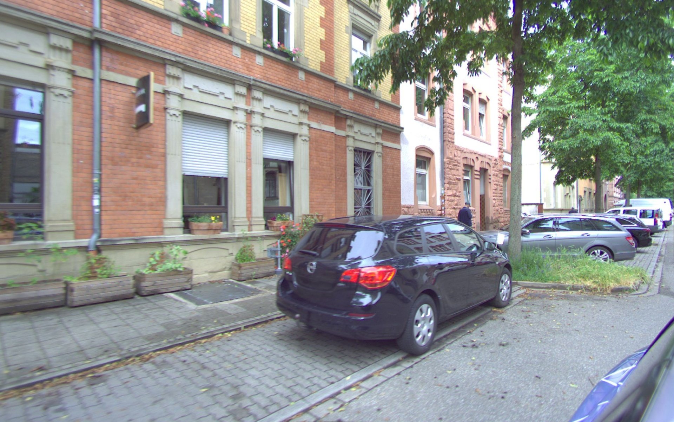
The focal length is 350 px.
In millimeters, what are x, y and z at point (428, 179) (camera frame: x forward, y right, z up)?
(14571, 4018, 1107)

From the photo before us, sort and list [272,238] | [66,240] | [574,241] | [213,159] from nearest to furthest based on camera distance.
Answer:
[66,240], [213,159], [272,238], [574,241]

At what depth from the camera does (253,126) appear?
8.06m

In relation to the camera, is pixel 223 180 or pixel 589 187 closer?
pixel 223 180

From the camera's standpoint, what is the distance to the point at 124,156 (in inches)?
243

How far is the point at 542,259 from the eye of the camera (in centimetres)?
776

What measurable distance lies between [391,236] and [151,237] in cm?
476

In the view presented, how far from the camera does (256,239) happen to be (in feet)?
26.4

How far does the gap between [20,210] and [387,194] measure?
9.50 m

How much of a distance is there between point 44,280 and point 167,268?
176 centimetres

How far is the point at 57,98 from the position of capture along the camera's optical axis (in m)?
5.59

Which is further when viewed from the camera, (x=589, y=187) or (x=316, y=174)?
(x=589, y=187)

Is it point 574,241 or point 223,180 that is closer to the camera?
point 223,180

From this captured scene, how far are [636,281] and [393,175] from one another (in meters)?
7.11

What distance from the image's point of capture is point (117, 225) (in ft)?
20.0

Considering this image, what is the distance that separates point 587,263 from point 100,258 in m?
9.80

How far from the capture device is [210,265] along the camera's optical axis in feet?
23.9

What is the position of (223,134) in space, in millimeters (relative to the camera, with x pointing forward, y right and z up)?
(7757, -2437, 1543)

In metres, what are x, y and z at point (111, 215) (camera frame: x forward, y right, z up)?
(6.05, -3.83, -0.14)

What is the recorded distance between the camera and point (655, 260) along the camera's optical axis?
10.8 m

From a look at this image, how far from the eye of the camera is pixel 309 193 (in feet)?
30.5

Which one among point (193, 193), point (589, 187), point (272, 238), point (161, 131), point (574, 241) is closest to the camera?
point (161, 131)

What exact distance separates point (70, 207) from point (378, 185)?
8353 mm
